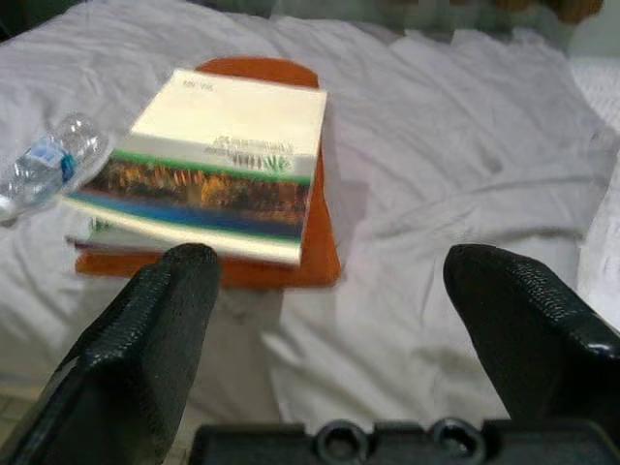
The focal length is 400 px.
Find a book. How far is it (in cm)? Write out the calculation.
Pixel: (214, 167)
Opposite edges: (116, 148), (313, 178)
Span in pixels = sqrt((313 - 116)^2 + (178 - 148)^2) = 199 px
Real span: about 19.6 cm
Depth = focal length * real span / span in pixels = 400 * 19.6 / 199 = 39.4 cm
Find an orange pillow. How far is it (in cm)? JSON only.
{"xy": [320, 268], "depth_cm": 36.4}
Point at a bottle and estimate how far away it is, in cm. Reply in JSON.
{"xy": [44, 171], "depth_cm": 50.3}
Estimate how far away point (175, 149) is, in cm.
39.9
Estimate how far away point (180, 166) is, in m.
0.381
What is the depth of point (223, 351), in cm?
41.7
